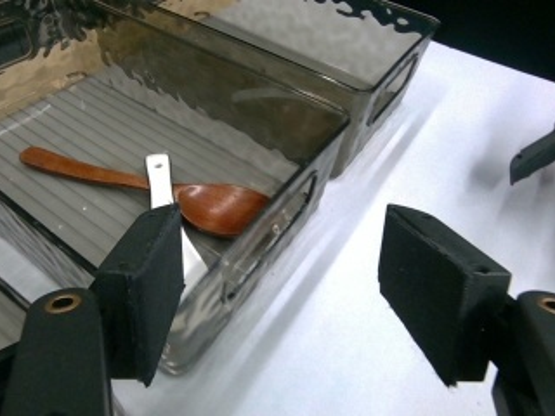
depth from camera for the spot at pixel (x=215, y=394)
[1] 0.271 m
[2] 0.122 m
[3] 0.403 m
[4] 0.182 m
4
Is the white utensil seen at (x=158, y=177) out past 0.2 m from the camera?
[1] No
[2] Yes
2
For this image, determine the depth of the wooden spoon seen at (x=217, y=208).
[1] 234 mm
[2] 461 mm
1
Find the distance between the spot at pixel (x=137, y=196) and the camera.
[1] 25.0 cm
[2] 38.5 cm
1
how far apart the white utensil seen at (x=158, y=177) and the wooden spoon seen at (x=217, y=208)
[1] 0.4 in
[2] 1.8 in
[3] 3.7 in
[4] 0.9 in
2
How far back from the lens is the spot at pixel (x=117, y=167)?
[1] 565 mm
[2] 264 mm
2
